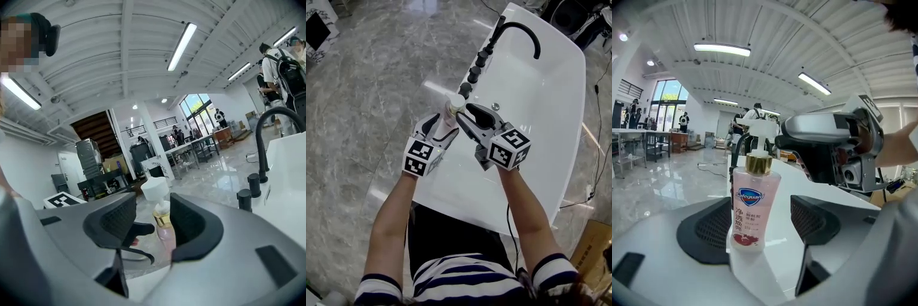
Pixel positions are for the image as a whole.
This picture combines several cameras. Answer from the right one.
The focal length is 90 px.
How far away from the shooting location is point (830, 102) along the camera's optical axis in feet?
9.282

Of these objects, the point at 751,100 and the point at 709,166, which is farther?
the point at 751,100

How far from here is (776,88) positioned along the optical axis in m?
2.922

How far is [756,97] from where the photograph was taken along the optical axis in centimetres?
375.1

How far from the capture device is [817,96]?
9.262ft

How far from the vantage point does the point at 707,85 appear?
9.223 feet

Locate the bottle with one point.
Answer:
(754, 207)

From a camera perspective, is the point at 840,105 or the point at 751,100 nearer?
the point at 840,105

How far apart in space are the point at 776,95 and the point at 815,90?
1.590m

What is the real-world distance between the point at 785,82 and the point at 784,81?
70 mm

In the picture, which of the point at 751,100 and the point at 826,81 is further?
the point at 751,100

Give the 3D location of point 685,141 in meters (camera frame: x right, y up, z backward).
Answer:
(-3.226, 0.445, -2.906)

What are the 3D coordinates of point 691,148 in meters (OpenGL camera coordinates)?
(-3.225, 0.167, -3.308)

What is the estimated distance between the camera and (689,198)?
0.869m

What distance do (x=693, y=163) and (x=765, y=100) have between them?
154.66 inches

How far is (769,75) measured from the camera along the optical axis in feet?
7.219

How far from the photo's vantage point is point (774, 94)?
11.051ft

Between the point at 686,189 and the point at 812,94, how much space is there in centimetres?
433.0
